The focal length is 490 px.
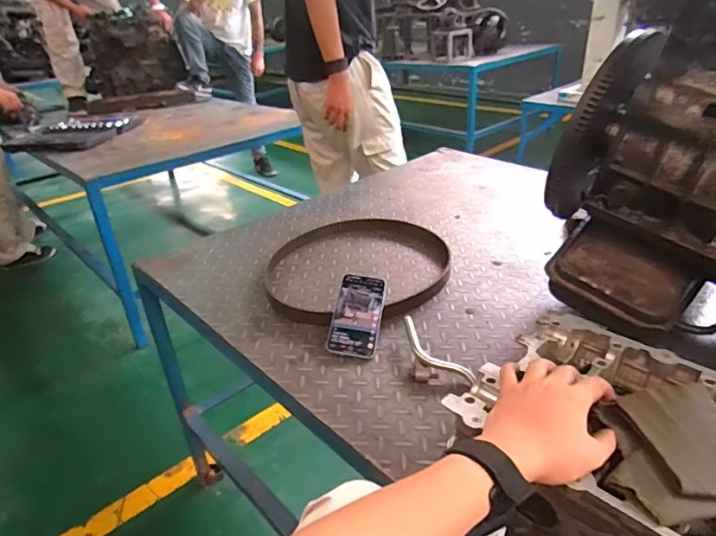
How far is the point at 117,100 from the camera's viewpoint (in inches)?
92.70

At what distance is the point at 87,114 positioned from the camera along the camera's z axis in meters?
2.322

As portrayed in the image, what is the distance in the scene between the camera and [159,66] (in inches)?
91.59

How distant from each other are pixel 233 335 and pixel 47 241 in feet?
6.639

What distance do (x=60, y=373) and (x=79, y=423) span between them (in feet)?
0.928

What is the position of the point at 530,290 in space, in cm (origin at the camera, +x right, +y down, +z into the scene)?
(30.8, 4.1, 87.8)

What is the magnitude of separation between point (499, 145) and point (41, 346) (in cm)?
237.6

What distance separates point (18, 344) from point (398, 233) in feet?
5.344

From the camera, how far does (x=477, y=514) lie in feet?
1.194

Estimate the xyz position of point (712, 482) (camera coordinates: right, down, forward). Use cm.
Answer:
(28.2, 17.1, 39.2)

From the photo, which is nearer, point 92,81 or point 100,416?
point 100,416

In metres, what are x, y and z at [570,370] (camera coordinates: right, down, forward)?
(0.206, 0.099, 0.478)

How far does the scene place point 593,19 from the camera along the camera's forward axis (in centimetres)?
211.8

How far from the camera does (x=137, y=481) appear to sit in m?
1.324

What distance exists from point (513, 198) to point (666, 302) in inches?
21.05

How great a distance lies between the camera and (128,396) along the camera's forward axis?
5.296 feet

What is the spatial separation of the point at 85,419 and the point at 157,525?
49.6 centimetres

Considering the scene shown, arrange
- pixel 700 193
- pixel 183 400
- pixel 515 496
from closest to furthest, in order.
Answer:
pixel 515 496
pixel 700 193
pixel 183 400

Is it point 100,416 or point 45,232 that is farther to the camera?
point 45,232

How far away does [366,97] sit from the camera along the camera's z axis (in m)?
1.456

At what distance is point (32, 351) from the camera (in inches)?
71.29

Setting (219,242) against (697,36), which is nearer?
(697,36)

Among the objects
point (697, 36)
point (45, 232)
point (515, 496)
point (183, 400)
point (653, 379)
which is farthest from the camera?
point (45, 232)
